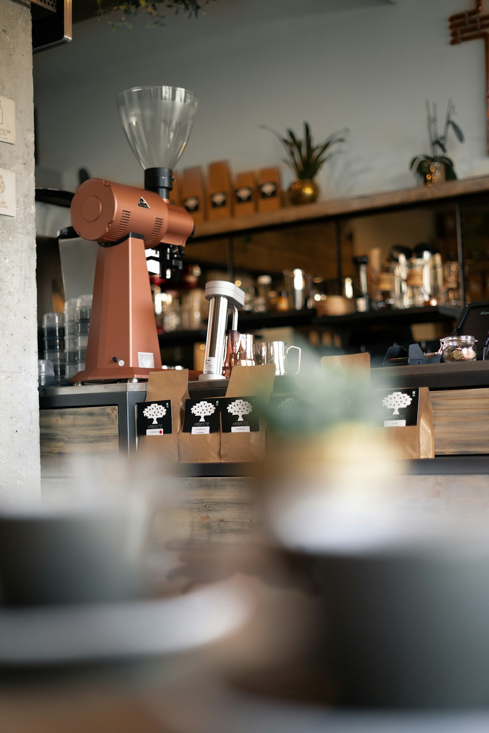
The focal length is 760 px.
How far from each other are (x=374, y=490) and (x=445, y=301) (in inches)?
110

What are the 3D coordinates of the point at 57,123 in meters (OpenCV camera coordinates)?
(-1.49, -1.94, 6.07)

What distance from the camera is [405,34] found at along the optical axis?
14.9ft

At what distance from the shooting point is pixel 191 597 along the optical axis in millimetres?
613

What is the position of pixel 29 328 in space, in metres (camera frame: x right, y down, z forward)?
(-0.56, -0.10, 1.98)

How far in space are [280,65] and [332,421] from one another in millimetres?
3955

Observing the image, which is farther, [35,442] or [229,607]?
[35,442]

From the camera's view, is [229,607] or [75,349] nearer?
[229,607]

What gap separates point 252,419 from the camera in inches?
68.9

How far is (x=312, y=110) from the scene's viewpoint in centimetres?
485

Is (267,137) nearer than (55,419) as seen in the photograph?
No

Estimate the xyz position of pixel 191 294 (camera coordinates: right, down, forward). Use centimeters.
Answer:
(-35, -47, 499)

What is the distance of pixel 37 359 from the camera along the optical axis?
80.0 inches

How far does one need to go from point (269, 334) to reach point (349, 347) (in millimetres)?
547

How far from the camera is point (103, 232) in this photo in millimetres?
2008

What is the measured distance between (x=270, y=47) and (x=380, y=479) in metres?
4.18

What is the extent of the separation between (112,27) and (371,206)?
2.12 m

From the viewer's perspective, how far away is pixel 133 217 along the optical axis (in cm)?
203

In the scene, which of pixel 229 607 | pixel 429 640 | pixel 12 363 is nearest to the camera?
pixel 429 640

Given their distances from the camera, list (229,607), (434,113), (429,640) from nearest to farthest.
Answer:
(429,640) < (229,607) < (434,113)

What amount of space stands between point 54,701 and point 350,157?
14.5 feet

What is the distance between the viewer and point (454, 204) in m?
4.17

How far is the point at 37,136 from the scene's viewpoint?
6082mm
